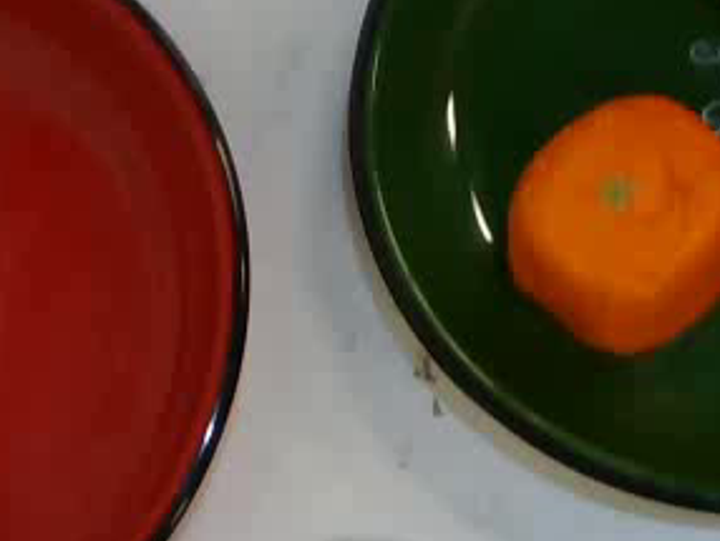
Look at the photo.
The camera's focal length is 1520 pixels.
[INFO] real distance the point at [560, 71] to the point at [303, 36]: 8 centimetres
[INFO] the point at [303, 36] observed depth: 47 centimetres
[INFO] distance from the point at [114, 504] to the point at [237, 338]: 6 centimetres
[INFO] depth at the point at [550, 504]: 42 centimetres
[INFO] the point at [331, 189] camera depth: 45 centimetres
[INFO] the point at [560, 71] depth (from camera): 45 centimetres
